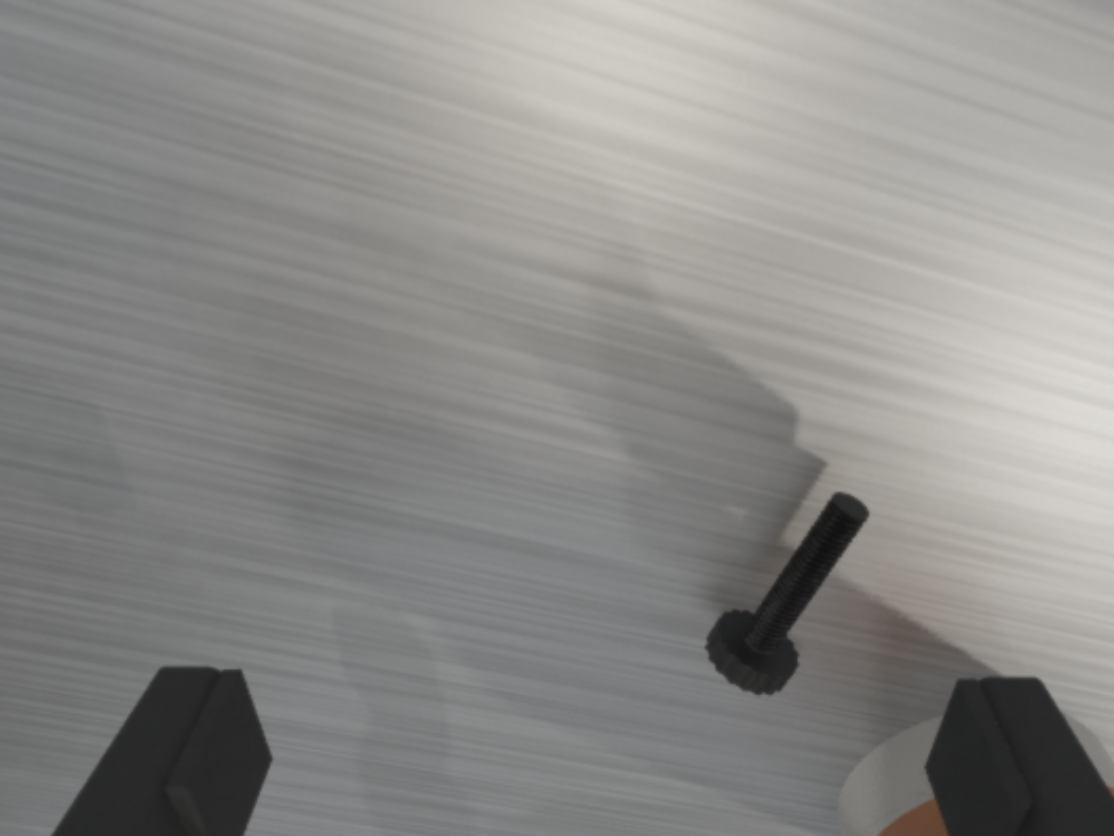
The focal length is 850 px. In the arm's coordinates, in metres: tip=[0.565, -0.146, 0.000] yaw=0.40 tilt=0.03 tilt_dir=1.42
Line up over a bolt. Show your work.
Bolt: pixel (760, 640)
Where the gripper would land: (596, 553)
Error right in the picture ≈ 0.025 m
Error up in the picture ≈ -0.010 m
Picture right, in the arm's axes = (cos(yaw), sin(yaw)) = (cos(0.40), sin(0.40)) = (0.921, 0.389)
Picture up, in the arm's axes = (-sin(yaw), cos(yaw)) = (-0.389, 0.921)
Move = error right × picture right + error up × picture up = 0.025 × (0.921, 0.389) + (-0.010) × (-0.389, 0.921) = (0.027, 0.001) m
Target = tip + move = (0.565, -0.146) + (0.027, 0.001) = (0.592, -0.145) m
Length of the move = √(0.027² + 0.001²) = 0.027 m
Lined up before moving (within 0.02 m)? 0.027 ≥ 0.02, so no
